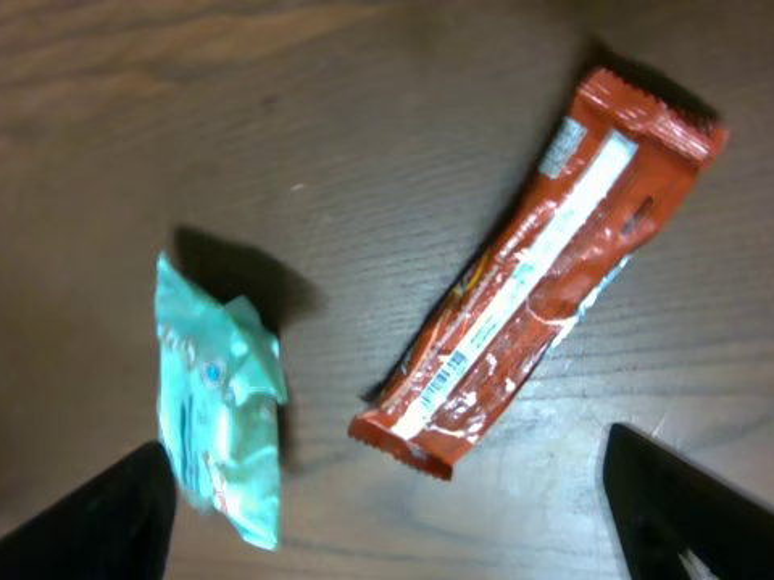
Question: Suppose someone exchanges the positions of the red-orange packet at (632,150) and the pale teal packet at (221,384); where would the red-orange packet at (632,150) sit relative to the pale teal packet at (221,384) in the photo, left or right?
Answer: Left

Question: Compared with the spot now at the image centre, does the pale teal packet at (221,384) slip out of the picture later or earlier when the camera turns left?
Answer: Later

